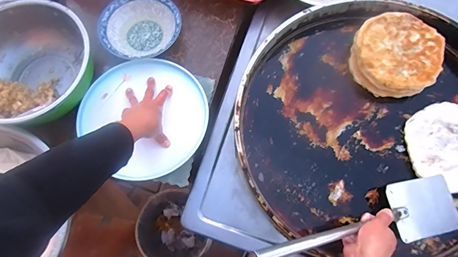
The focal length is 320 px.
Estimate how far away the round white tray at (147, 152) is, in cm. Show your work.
Edges: (76, 119), (208, 119)
Real size ≈ 27.3 cm
Size in the image = 208 − 76 = 132 px
Distance from the camera = focal length × real size ÷ size in the image = 320 × 27.3 ÷ 132 = 66.2 cm
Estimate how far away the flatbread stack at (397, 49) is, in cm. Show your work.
Edges: (350, 53), (444, 53)
Real size ≈ 19.8 cm
Size in the image = 444 − 350 = 94 px
Distance from the camera = focal length × real size ÷ size in the image = 320 × 19.8 ÷ 94 = 67.4 cm
